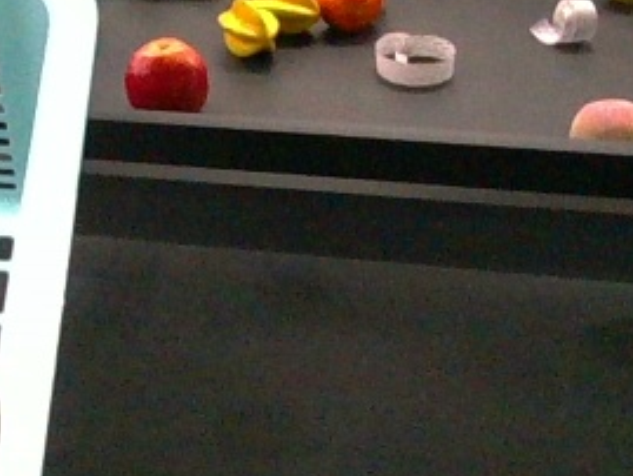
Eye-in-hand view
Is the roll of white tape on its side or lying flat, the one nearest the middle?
lying flat
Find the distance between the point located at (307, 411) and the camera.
27.6 inches
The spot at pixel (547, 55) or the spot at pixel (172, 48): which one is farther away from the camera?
the spot at pixel (547, 55)
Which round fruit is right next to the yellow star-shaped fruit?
the orange one
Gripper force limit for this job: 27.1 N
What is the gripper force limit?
27.1 N
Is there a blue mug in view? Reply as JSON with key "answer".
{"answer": "no"}
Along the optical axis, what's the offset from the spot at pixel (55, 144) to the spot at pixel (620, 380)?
16.6 inches
